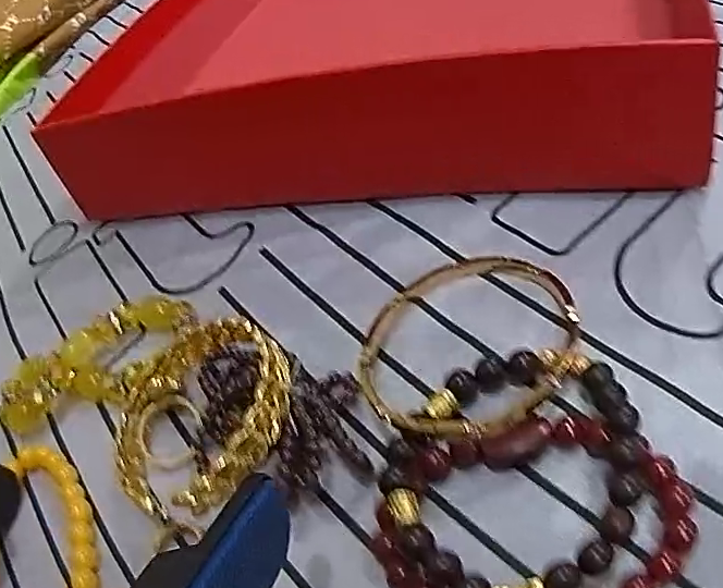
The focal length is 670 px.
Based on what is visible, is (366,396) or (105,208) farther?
(105,208)

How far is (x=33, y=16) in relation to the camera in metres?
0.458

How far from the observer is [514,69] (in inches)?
6.53

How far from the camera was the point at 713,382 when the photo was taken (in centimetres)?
14.2

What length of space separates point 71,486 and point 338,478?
87 mm

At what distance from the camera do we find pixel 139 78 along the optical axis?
291 mm

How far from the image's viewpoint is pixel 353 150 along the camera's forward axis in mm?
204

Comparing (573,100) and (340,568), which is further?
(573,100)

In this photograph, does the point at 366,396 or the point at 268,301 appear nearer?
the point at 366,396

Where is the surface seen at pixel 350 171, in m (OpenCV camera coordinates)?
(-0.004, -0.038, 0.212)

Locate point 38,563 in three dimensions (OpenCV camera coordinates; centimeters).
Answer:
(-10.0, 7.6, 17.2)

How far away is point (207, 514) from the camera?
164 mm

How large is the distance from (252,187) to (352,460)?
0.108 m

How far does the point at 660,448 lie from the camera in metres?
0.137

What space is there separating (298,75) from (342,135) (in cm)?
2.4

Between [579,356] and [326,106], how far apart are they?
10.1cm

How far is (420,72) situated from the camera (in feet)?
0.574

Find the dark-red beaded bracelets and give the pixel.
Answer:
(536, 516)
